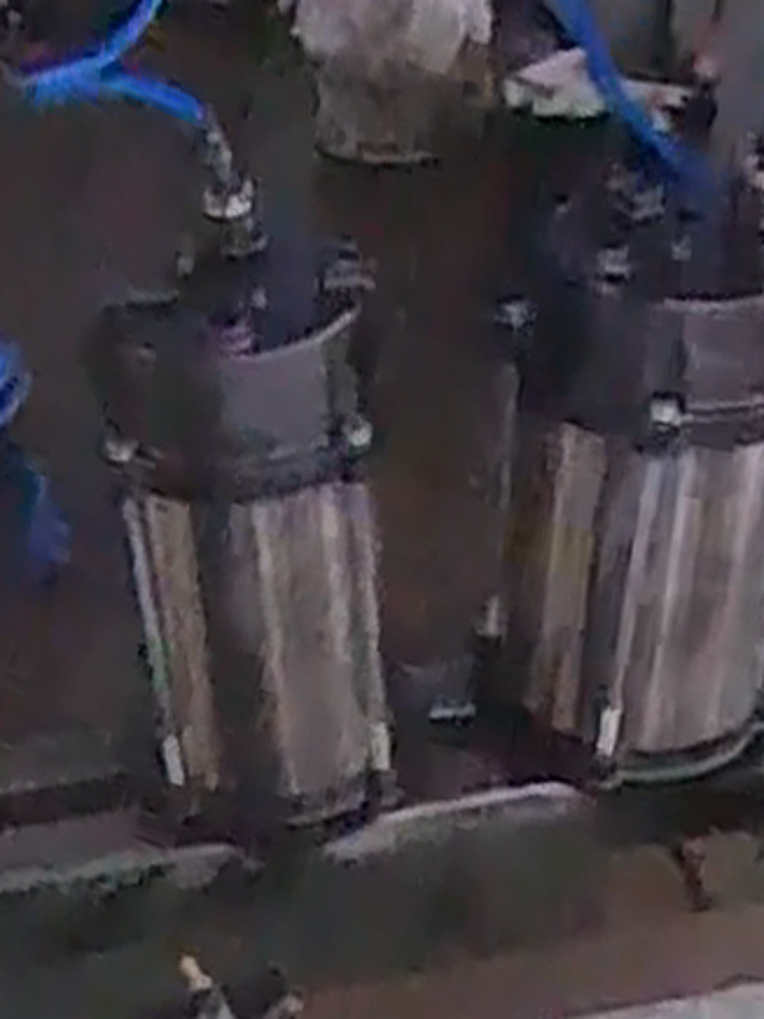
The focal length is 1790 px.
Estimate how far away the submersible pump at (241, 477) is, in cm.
78.4
